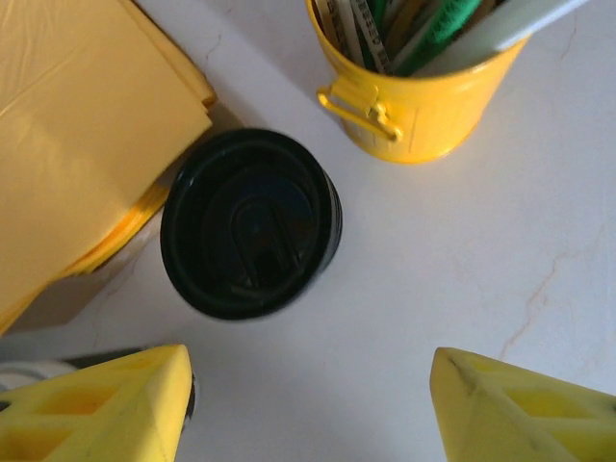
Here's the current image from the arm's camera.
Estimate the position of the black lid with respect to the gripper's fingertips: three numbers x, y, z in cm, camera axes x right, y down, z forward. [-2.9, -3.7, 9.6]
